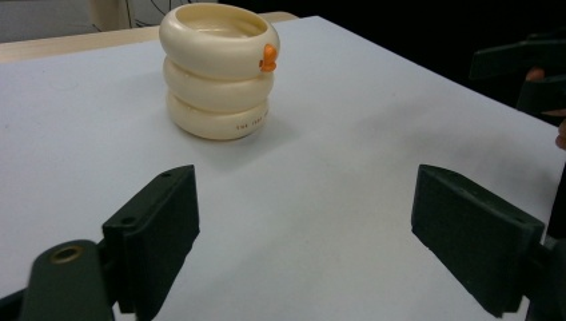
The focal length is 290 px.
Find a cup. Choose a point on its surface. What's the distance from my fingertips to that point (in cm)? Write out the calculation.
Where the fingertips would meet: at (307, 179), depth ~ 11.4 cm
Cup: at (219, 68), depth ~ 22.6 cm
Ahead = object depth - fingertip depth = 22.6 - 11.4 = 11.2 cm
Right of the fingertips ~ -5.9 cm
Down from the fingertips ~ -7.9 cm
Total distance = sqrt(ahead**2 + right**2 + down**2) = sqrt(11.2**2 + (-5.9)**2 + (-7.9)**2) = 14.9 cm
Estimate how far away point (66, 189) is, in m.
0.222
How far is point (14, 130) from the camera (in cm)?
25.2
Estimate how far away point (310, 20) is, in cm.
61.7
